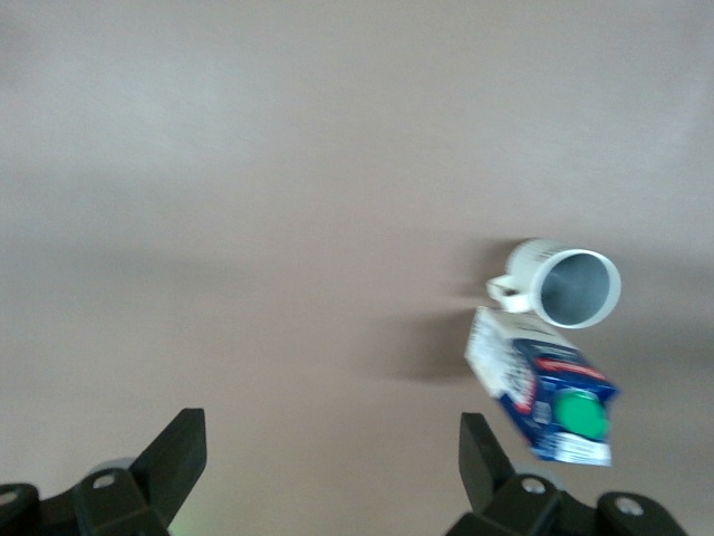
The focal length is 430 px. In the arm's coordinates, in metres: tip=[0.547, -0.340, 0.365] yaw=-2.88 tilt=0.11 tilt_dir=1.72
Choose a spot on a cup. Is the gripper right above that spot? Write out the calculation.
Cup: pixel (565, 285)
Going straight down, the gripper lands at: (355, 264)
Gap right in the image ≈ 0.252 m
Gap up in the image ≈ -0.027 m
Image right, in the arm's axes = (cos(yaw), sin(yaw)) = (cos(-2.88), sin(-2.88)) = (-0.966, -0.259)
Image up, in the arm's axes = (-sin(yaw), cos(yaw)) = (0.259, -0.966)
Move = gap right × image right + gap up × image up = 0.252 × (-0.966, -0.259) + (-0.027) × (0.259, -0.966) = (-0.250, -0.039) m
Goal = tip + move = (0.547, -0.340) + (-0.250, -0.039) = (0.297, -0.379) m
Length of the move = √((-0.250)² + (-0.039)²) = 0.253 m
Lined up (within 0.02 m)? 0.253 ≥ 0.02, so no
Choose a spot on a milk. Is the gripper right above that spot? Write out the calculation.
Milk: pixel (546, 395)
Going straight down, the gripper lands at: (355, 264)
Gap right in the image ≈ 0.162 m
Gap up in the image ≈ -0.082 m
Image right, in the arm's axes = (cos(yaw), sin(yaw)) = (cos(-2.88), sin(-2.88)) = (-0.966, -0.259)
Image up, in the arm's axes = (-sin(yaw), cos(yaw)) = (0.259, -0.966)
Move = gap right × image right + gap up × image up = 0.162 × (-0.966, -0.259) + (-0.082) × (0.259, -0.966) = (-0.178, 0.037) m
Goal = tip + move = (0.547, -0.340) + (-0.178, 0.037) = (0.369, -0.303) m
Length of the move = √((-0.178)² + 0.037²) = 0.182 m
Lined up (within 0.02 m)? 0.182 ≥ 0.02, so no
